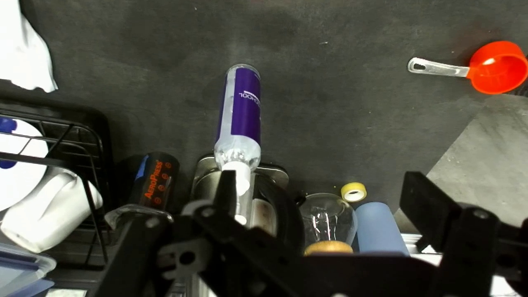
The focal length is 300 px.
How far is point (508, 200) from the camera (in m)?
1.019
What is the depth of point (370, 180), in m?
0.557
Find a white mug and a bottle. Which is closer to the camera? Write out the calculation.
White mug: pixel (48, 213), depth ≈ 39.7 cm
Bottle: pixel (237, 147), depth ≈ 28.6 cm
Comparison: 28.6 < 39.7
Closer: bottle
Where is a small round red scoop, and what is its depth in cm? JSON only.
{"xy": [496, 71], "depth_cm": 35.6}
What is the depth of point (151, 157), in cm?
49.9
